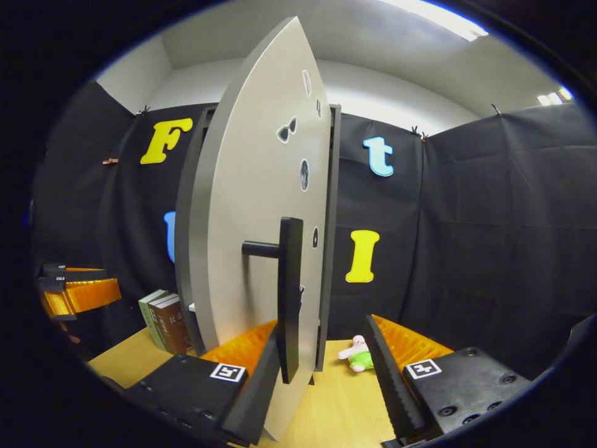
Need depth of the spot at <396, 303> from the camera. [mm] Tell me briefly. The camera is separated from the spot at <396, 303> by 951 millimeters.
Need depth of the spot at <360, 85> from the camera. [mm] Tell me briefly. The camera is separated from the spot at <360, 85> by 1051 millimeters.
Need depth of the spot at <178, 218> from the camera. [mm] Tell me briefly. The camera is separated from the spot at <178, 218> by 418 millimeters.
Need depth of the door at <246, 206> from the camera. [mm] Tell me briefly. The camera is separated from the door at <246, 206> by 142 millimeters.
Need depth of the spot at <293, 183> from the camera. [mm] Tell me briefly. The camera is separated from the spot at <293, 183> by 227 millimeters.
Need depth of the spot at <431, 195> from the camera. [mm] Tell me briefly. The camera is separated from the spot at <431, 195> by 910 millimeters.
